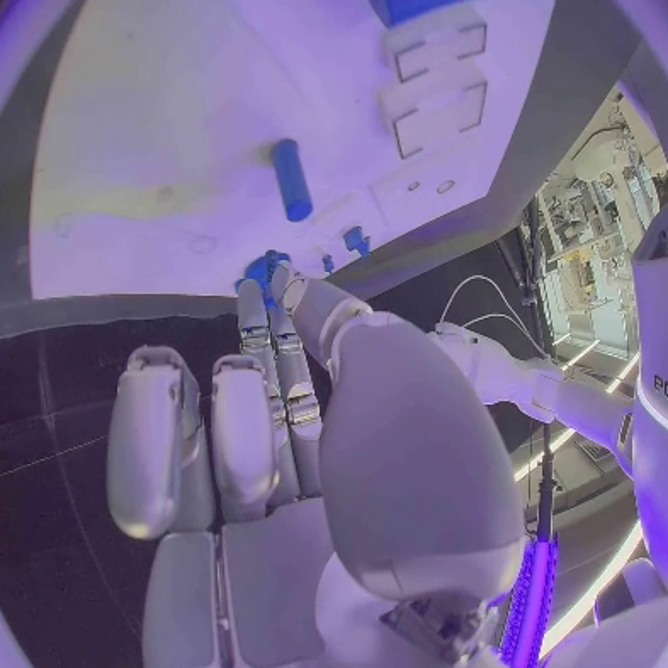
Input: Is the spot at pixel <401, 203> further away from the camera than the spot at pixel <230, 300>?
Output: no
Input: Tell me the distance between the spot at pixel <191, 147> and the spot at pixel <490, 349>. Round it.
Output: 47 cm
Input: how far away is the spot at pixel <461, 318> from the spot at pixel <429, 153>
Round it.
Output: 62 cm
Input: What depth would a depth sensor at the camera report for the spot at pixel <490, 349>? Round it.
Output: 37 cm
Input: How far do you reckon the spot at pixel <401, 203> is from the spot at pixel <230, 300>? Round it.
Output: 28 cm
